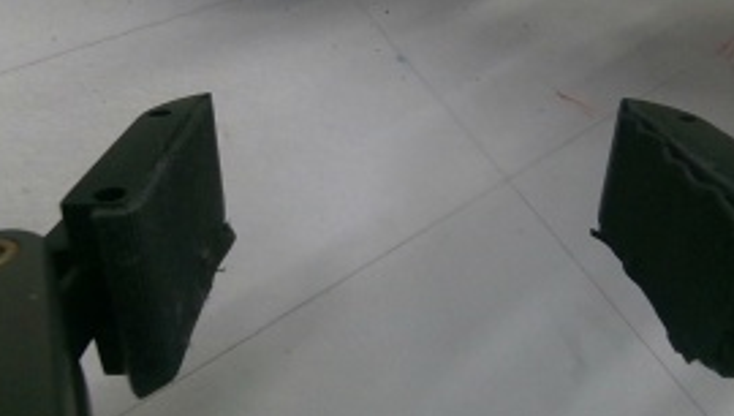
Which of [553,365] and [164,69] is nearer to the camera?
[553,365]

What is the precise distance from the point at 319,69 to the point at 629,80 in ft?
0.355

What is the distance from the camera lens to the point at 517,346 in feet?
0.478

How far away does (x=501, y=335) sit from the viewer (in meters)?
0.146

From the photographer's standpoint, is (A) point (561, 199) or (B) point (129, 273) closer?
(B) point (129, 273)

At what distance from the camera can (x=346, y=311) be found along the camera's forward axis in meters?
0.142

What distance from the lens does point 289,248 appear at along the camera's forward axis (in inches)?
5.77

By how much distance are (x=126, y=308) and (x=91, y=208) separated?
0.048ft

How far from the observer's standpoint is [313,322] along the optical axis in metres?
0.139

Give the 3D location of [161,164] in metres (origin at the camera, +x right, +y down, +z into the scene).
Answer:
(-0.029, -0.006, 0.084)

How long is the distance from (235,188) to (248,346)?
0.135 ft

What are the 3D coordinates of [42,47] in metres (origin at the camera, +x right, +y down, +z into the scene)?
(-0.089, -0.044, 0.161)

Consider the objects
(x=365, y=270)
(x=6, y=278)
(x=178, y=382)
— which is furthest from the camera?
(x=365, y=270)

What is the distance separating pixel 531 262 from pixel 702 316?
7.5cm

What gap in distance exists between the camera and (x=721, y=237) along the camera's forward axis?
0.078m

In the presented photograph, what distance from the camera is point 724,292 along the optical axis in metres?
0.078

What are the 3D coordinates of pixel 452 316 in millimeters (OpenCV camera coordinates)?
(21, 27, 146)

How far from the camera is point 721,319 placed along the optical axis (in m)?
0.079

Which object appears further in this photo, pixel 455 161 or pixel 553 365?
pixel 455 161

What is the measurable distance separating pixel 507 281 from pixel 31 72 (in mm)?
137

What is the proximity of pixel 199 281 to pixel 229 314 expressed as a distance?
1.57 inches

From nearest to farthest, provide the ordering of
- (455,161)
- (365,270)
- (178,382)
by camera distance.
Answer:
(178,382)
(365,270)
(455,161)

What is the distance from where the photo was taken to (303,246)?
14.8 cm
